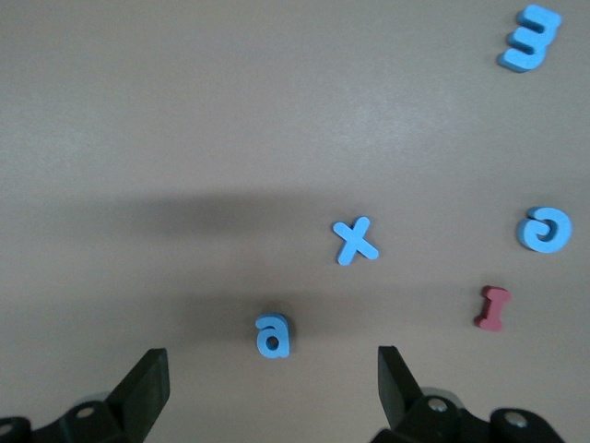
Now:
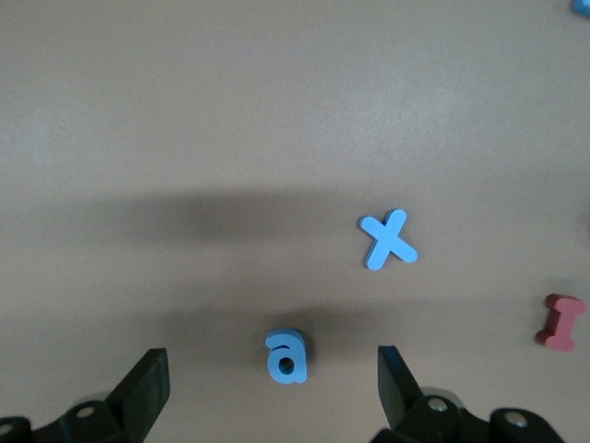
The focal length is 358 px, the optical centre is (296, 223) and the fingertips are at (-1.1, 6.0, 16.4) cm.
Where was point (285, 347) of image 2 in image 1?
[271, 328]
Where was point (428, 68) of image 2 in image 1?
[387, 104]
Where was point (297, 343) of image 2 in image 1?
[281, 325]
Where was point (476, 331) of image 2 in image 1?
[426, 316]
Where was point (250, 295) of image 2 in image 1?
[242, 285]
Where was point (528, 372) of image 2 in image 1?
[468, 349]
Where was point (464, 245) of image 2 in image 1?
[416, 246]
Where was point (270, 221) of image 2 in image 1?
[260, 224]
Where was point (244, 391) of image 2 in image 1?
[237, 364]
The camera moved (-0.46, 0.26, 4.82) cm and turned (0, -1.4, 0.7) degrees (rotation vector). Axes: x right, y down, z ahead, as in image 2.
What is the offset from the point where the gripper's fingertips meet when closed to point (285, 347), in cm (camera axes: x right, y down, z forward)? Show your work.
In image 1: (271, 328)
Lens distortion: small
Corrected for the turn = (271, 328) rotated by (0, 1.4, -0.7) degrees = (281, 328)
Parallax in y = 328 − 347 = -19 px
Pixels from centre = 328 − 223 = 105 px
Depth = (focal length × move down − pixels from centre × move ahead) ÷ parallax = (358 × 0.26 − 105 × 4.82) ÷ (-19) = (93.08 − 506.1) ÷ (-19) = -413.02 ÷ (-19) = 21.7 cm
Right of the camera = (x − centre x) × depth ÷ focal length = (285 − 296) × 21.7 ÷ 358 = -0.7 cm
Down from the camera = (y − centre y) × depth ÷ focal length = (347 − 223) × 21.7 ÷ 358 = 7.5 cm
Offset = (right, down, depth) − fingertips = (-0.7, 7.5, 21.7) − (-1.1, 6.0, 16.4) = (0.4, 1.5, 5.3) cm
Between the fingers? no
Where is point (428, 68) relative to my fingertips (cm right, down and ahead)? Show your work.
In image 1: (387, 104)
Lens distortion: small
Corrected for the turn = (387, 104) rotated by (0, 1.4, -0.7) degrees = (395, 102)
Parallax in y = 102 − 68 = 34 px
Pixels from centre = 102 − 223 = -121 px
Depth = (focal length × move down − pixels from centre × move ahead) ÷ parallax = (358 × 0.26 − (-121) × 4.82) ÷ 34 = (93.08 − (-583.22)) ÷ 34 = 676.3 ÷ 34 = 19.9 cm
Right of the camera = (x − centre x) × depth ÷ focal length = (428 − 296) × 19.9 ÷ 358 = 7.3 cm
Down from the camera = (y − centre y) × depth ÷ focal length = (68 − 223) × 19.9 ÷ 358 = -8.6 cm
Offset = (right, down, depth) − fingertips = (7.3, -8.6, 19.9) − (-1.1, 6.0, 16.4) = (8.4, -14.6, 3.5) cm
Between the fingers? no
